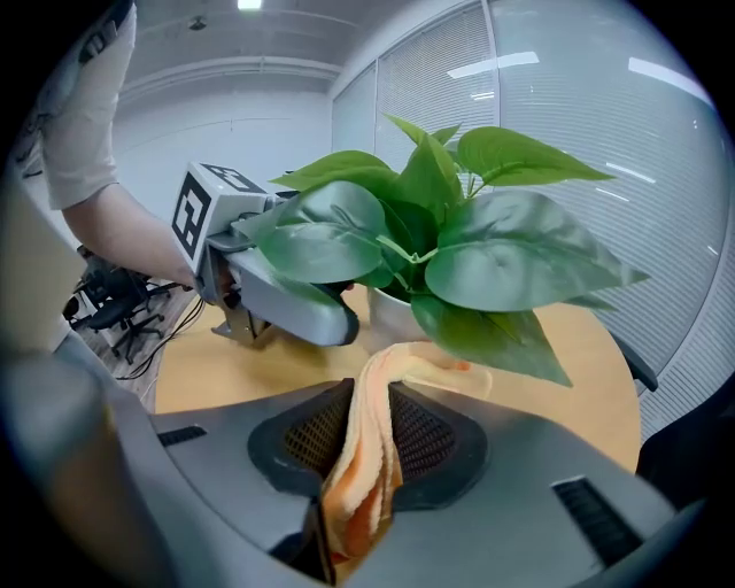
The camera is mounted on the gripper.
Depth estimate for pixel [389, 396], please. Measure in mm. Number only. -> 99
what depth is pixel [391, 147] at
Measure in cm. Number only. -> 112.9
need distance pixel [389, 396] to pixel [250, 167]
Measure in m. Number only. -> 2.914
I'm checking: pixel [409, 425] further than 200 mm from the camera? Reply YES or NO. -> NO
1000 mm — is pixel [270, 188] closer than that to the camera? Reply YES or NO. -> NO
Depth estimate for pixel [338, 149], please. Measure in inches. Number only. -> 71.6
